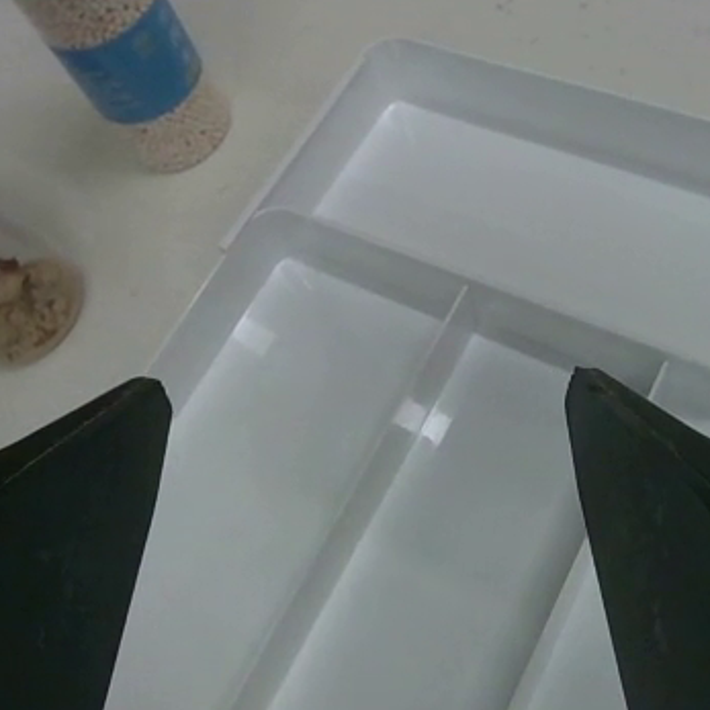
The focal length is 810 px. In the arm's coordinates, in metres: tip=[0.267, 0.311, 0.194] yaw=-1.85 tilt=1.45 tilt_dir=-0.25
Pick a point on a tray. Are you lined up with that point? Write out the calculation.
Tray: pixel (369, 592)
Spot straight below the gripper: (491, 591)
Error right in the picture ≈ -0.045 m
Error up in the picture ≈ 0.003 m
Picture right, in the arm's axes = (cos(yaw), sin(yaw)) = (cos(-1.85), sin(-1.85)) = (-0.276, -0.961)
Picture up, in the arm's axes = (-sin(yaw), cos(yaw)) = (0.961, -0.276)
Move = error right × picture right + error up × picture up = -0.045 × (-0.276, -0.961) + 0.003 × (0.961, -0.276) = (0.015, 0.042) m
New position = tip + move = (0.267, 0.311) + (0.015, 0.042) = (0.282, 0.353) m
Length of the move = √(0.015² + 0.042²) = 0.045 m
Lined up (within 0.02 m)? 0.045 ≥ 0.02, so no
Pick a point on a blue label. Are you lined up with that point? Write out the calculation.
Blue label: pixel (140, 74)
Spot straight below the gripper: (491, 591)
Error right in the picture ≈ -0.137 m
Error up in the picture ≈ 0.224 m
Picture right, in the arm's axes = (cos(yaw), sin(yaw)) = (cos(-1.85), sin(-1.85)) = (-0.276, -0.961)
Picture up, in the arm's axes = (-sin(yaw), cos(yaw)) = (0.961, -0.276)
Move = error right × picture right + error up × picture up = -0.137 × (-0.276, -0.961) + 0.224 × (0.961, -0.276) = (0.253, 0.070) m
New position = tip + move = (0.267, 0.311) + (0.253, 0.070) = (0.520, 0.381) m
Length of the move = √(0.253² + 0.070²) = 0.263 m
Lined up (within 0.02 m)? 0.263 ≥ 0.02, so no
